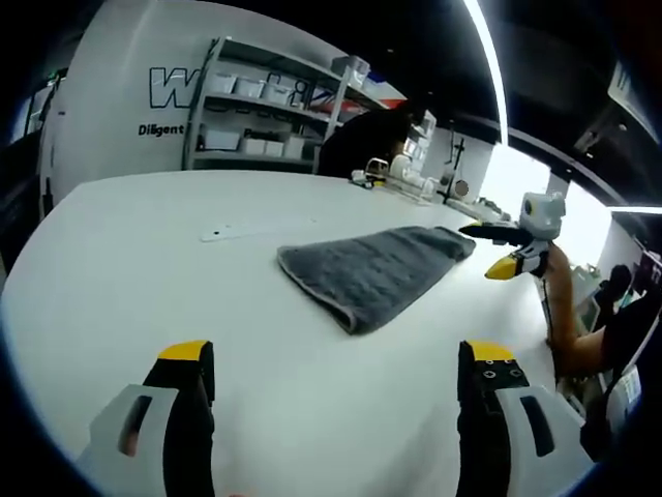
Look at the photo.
Depth of the spot at pixel (430,135) minus depth of the spot at pixel (245,175) (millimetres)? Answer: Approximately 3599 mm
What distance separates the spot at pixel (244,89) from the camera (millimetres)? Answer: Approximately 1588 mm
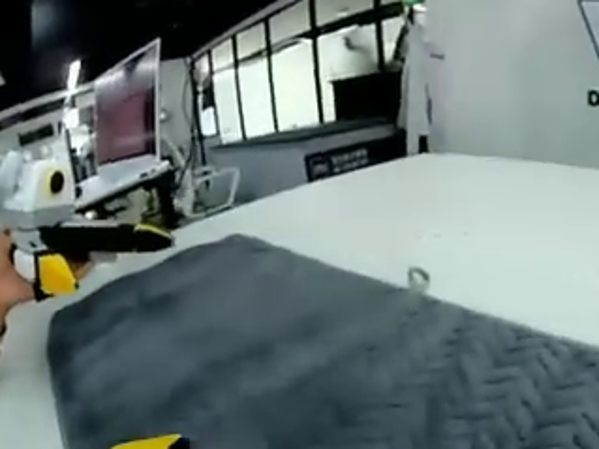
Depth of the spot at pixel (233,92) minus depth of the spot at pixel (414,59) (millimetres)? Answer: Approximately 3683 mm
What distance separates the spot at pixel (353,322) from the camera (millimetres)? Answer: Approximately 321 mm
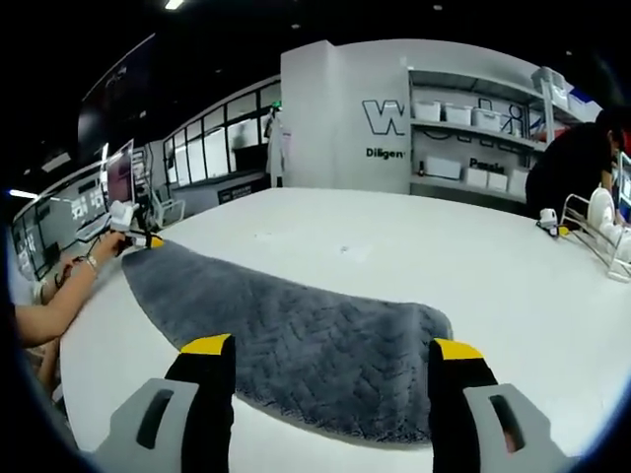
Depth of the spot at pixel (320,180) minus depth of the spot at pixel (491,282) (millimetres)? Answer: Approximately 2375 mm
What distance separates the spot at pixel (254,200) from the camera (millimetres)? Answer: Approximately 879 mm
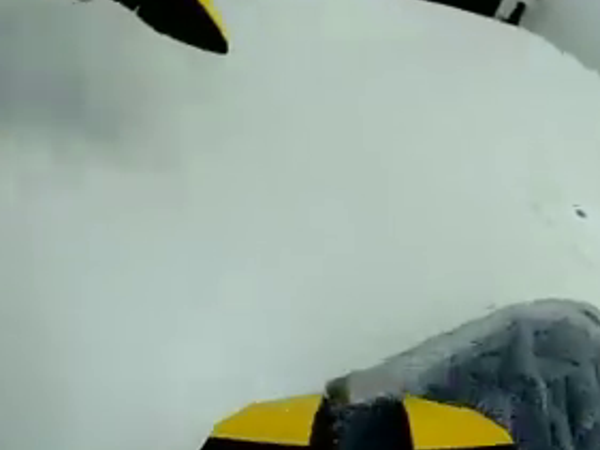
Depth of the spot at pixel (334,248) minus depth of the spot at pixel (534,399) (millimetres)? Answer: Approximately 67 mm
What distance separates the spot at pixel (406,218) from the camera (millimetres)? Answer: Approximately 235 mm
